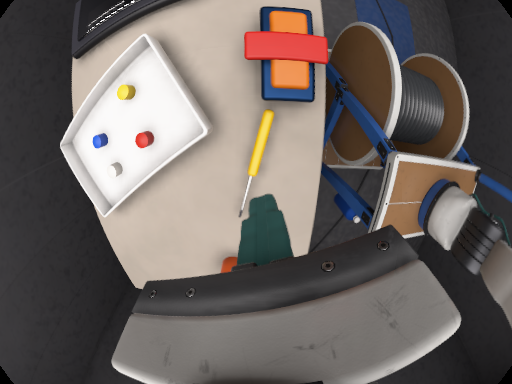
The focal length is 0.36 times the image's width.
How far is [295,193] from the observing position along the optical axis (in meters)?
0.388

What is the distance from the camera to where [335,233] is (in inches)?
56.23

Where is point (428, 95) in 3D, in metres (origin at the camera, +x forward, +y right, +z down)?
(0.412, 0.642, -0.359)

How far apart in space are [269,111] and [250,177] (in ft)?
0.425

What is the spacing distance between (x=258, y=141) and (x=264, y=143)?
0.011m

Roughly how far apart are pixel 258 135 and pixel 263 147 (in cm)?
2.3

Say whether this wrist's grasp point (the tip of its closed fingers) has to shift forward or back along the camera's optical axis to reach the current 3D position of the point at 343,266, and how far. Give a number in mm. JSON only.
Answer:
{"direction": "back", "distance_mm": 101}

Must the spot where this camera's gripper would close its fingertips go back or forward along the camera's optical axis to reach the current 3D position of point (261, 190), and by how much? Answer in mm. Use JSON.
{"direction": "forward", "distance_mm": 233}

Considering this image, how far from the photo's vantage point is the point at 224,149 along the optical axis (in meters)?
0.348

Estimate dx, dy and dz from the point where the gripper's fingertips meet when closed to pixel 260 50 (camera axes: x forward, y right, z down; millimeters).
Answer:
(66, 0, -219)

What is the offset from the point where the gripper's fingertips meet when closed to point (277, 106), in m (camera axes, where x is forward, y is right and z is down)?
(0.162, 0.032, -0.168)

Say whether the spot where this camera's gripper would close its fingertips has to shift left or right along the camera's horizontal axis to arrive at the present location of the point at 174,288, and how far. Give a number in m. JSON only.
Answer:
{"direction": "left", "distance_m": 0.040}

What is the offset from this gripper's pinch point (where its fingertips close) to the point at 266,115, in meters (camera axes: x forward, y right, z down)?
(0.150, 0.011, -0.143)

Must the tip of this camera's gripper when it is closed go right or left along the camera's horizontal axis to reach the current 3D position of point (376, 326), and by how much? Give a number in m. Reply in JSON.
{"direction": "right", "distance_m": 0.022}

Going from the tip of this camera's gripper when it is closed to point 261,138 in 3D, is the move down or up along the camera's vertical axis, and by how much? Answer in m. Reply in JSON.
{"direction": "up", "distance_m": 0.106}

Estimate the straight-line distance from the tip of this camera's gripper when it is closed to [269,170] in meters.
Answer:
0.222

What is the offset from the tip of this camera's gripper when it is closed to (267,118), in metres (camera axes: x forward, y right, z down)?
(0.152, 0.013, -0.138)

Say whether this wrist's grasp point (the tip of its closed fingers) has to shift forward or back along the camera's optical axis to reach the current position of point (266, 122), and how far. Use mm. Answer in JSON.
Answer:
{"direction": "forward", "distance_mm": 155}

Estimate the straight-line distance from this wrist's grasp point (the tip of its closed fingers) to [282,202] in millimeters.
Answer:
250

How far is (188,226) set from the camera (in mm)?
424
